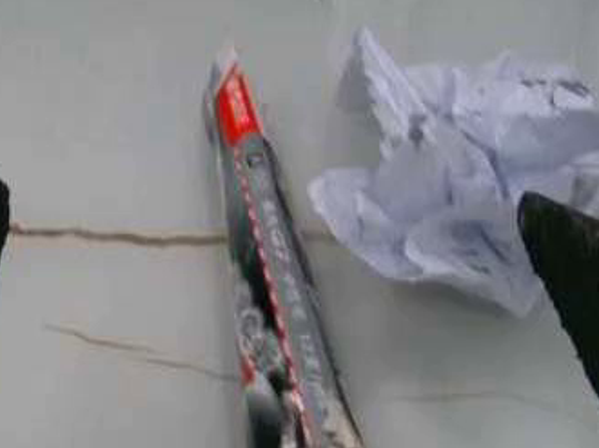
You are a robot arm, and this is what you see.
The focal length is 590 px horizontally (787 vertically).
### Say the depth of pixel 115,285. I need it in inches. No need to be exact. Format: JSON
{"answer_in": 9}

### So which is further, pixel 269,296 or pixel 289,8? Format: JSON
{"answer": "pixel 289,8"}

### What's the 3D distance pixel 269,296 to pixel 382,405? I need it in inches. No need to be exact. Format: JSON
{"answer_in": 2}

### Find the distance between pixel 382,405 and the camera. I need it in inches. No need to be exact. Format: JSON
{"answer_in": 8}

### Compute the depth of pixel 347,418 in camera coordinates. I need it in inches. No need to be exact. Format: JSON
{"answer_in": 7}

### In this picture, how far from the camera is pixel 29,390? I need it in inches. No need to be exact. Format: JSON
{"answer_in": 8}

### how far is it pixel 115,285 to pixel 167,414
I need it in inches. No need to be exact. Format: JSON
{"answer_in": 2}

